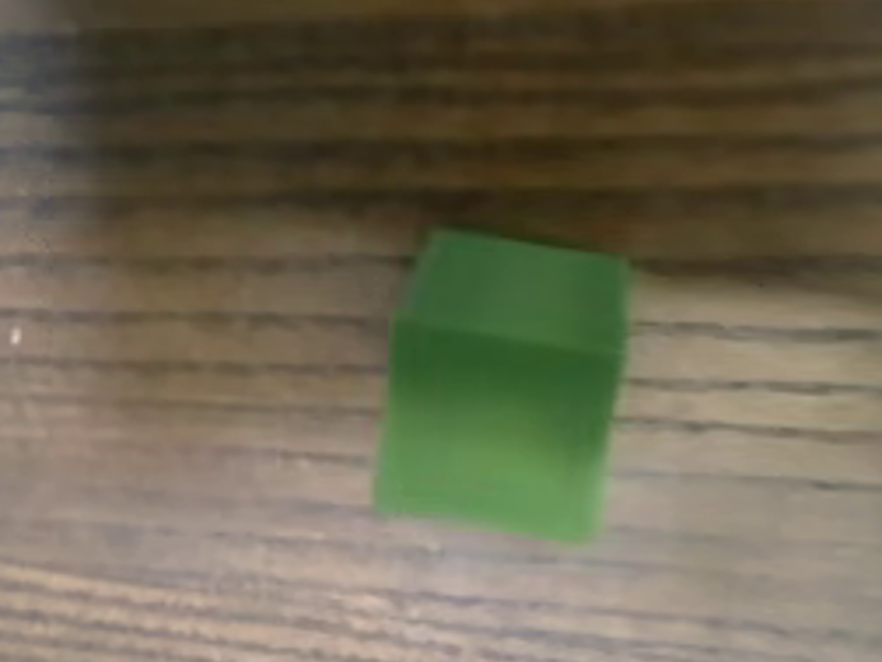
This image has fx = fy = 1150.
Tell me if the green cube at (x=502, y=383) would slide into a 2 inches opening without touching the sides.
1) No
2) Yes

2) Yes

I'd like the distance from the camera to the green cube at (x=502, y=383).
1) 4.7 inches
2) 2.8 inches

1) 4.7 inches

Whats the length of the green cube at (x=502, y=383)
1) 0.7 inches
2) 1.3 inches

2) 1.3 inches

